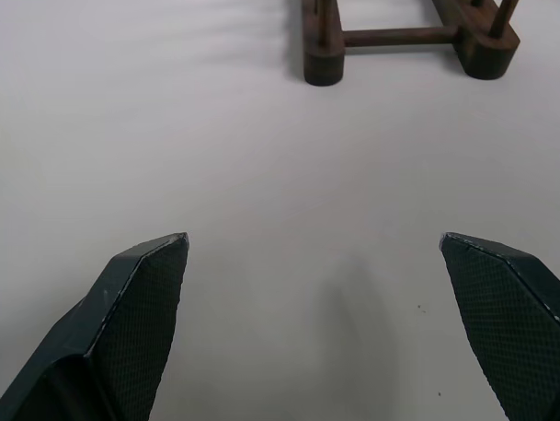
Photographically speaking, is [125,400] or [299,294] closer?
[125,400]

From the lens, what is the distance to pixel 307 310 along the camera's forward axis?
13.3 centimetres

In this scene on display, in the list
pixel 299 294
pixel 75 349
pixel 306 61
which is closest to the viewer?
pixel 75 349

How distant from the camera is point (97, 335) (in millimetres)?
58

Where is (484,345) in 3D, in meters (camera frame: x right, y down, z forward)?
(0.046, 0.031, 0.081)

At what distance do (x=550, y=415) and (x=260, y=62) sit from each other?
8.89 inches

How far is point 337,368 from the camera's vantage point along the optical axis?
119 mm

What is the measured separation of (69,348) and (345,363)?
0.292ft

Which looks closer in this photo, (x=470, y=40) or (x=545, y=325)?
(x=545, y=325)

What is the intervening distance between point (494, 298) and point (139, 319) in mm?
74

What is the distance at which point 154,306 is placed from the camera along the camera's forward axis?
0.249 feet

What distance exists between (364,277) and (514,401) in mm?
71

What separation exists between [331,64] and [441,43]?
9.0cm

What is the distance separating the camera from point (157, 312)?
0.254 feet

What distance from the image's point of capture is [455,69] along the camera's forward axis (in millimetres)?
222

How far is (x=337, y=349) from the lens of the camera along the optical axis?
12.3 cm

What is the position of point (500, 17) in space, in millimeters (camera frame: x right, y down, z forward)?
(123, -108, 201)

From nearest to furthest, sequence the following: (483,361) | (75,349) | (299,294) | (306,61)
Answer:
(75,349) < (483,361) < (299,294) < (306,61)

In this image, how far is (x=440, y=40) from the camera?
0.225m

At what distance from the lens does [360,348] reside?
0.123m

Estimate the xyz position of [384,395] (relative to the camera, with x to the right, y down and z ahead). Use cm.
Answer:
(3.2, 5.7, 11.0)

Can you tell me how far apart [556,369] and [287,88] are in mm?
191

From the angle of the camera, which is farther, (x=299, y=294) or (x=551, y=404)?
(x=299, y=294)
